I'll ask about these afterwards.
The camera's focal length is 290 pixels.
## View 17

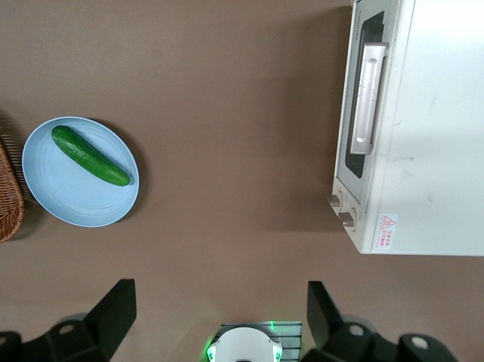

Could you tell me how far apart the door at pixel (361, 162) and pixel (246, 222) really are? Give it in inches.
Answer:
~11.3 inches
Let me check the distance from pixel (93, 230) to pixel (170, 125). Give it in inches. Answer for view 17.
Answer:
~11.6 inches
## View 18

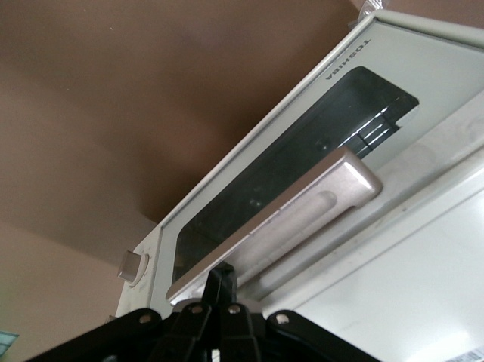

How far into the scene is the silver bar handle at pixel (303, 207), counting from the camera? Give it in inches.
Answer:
~5.3 inches
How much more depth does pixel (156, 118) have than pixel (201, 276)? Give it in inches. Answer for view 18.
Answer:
~5.4 inches
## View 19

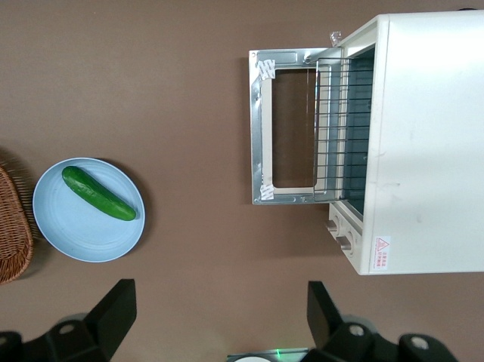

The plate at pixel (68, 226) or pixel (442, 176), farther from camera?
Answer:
the plate at pixel (68, 226)
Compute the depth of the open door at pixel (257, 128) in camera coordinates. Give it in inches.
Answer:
~21.6 inches
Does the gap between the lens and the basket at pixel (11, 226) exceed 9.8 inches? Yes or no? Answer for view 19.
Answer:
yes
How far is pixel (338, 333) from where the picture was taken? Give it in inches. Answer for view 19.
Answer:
~3.7 inches
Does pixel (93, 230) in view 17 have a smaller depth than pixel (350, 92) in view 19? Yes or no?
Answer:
no
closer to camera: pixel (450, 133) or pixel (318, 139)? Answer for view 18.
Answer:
pixel (450, 133)
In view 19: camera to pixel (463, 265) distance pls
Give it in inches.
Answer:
~17.0 inches
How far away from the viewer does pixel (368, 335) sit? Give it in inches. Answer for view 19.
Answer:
~3.6 inches
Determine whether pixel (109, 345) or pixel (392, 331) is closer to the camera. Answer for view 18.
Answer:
pixel (109, 345)
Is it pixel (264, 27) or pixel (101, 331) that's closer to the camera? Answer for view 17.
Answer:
pixel (101, 331)
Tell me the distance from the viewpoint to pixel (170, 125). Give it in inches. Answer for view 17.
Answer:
~21.8 inches
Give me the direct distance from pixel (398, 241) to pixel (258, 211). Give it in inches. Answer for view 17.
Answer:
~11.1 inches
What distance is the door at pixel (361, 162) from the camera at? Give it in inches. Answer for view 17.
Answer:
~16.5 inches
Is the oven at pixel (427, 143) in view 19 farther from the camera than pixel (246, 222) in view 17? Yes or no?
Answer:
no
